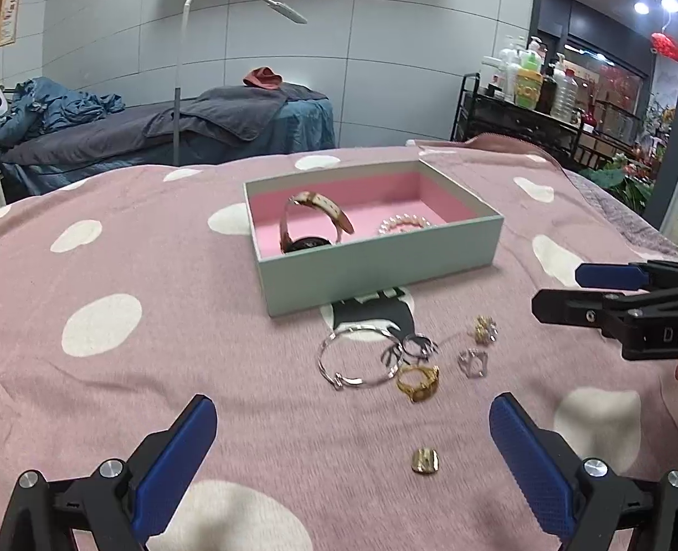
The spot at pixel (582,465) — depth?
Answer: 5.8 centimetres
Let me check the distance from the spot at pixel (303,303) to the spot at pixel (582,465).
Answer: 20.3 centimetres
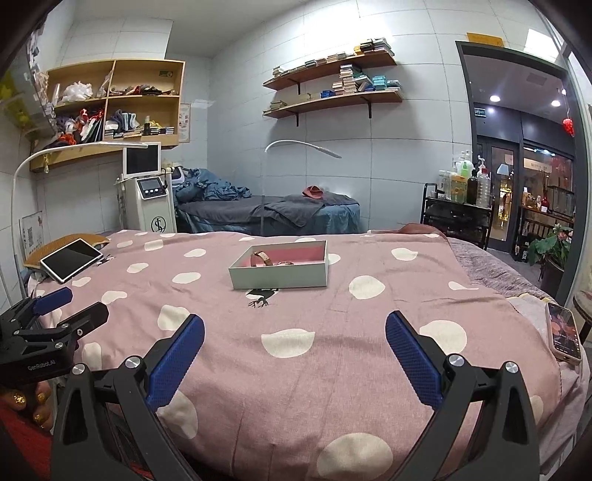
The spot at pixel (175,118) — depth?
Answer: 161.9 centimetres
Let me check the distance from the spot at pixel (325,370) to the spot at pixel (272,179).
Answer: 211.7 centimetres
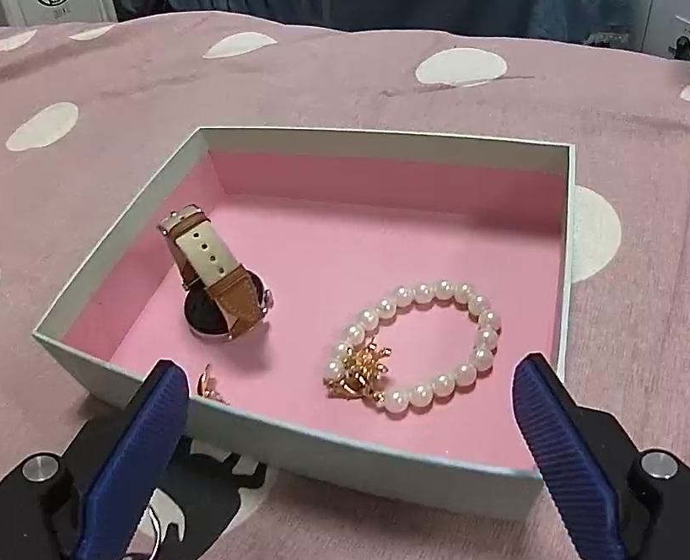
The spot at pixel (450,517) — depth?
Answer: 16.2 centimetres
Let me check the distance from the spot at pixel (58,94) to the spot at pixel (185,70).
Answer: 13.6 centimetres
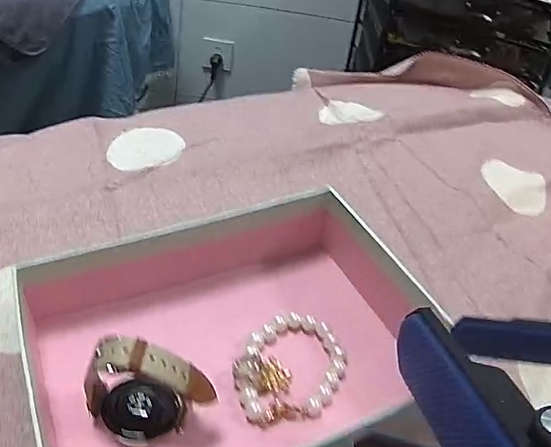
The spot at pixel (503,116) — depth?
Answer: 51.1 centimetres
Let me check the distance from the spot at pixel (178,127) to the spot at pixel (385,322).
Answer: 27.0 centimetres
